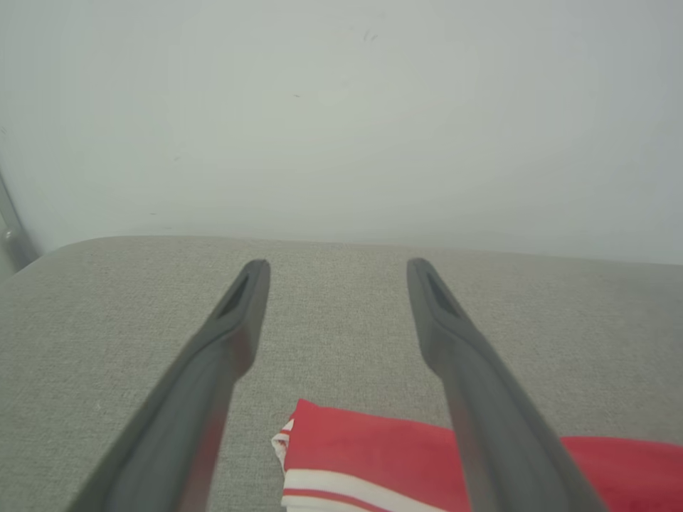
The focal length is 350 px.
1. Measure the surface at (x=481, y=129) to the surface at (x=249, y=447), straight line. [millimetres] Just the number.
556
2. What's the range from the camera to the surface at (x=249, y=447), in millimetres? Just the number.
232
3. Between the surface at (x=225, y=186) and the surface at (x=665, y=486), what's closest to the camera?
surface at (x=665, y=486)
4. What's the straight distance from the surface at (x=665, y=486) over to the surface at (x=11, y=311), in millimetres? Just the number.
553
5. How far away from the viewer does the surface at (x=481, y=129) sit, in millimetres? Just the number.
567
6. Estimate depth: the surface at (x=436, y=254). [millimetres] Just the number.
457
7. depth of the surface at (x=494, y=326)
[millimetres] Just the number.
339
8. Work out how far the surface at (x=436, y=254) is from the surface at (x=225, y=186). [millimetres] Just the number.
402
